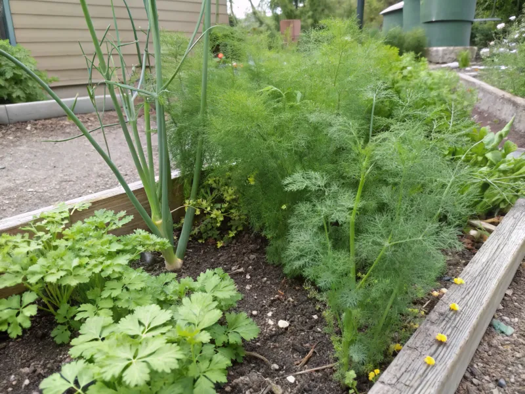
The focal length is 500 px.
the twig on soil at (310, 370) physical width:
0.6 centimeters
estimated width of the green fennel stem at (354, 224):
1.0 centimeters
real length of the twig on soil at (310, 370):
12.3 centimeters
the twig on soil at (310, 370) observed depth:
100.3 centimeters
